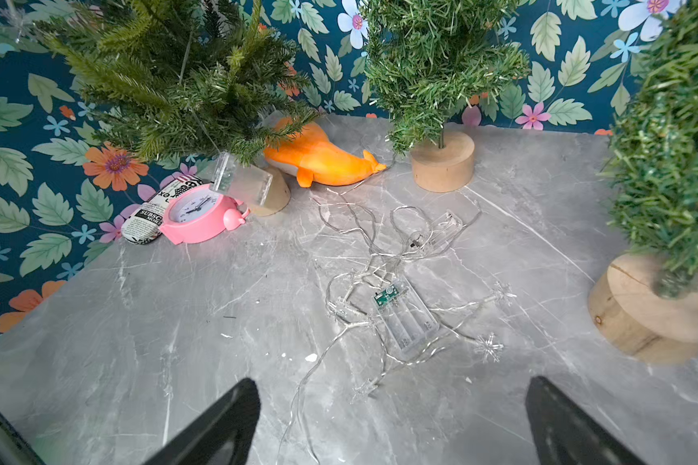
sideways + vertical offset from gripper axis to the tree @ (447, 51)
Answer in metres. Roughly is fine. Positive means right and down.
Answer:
+0.06, -0.12
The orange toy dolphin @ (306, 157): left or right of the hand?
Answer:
left
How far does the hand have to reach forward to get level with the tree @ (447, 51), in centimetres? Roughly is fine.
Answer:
29
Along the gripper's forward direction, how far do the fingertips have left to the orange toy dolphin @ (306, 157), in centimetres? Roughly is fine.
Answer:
41
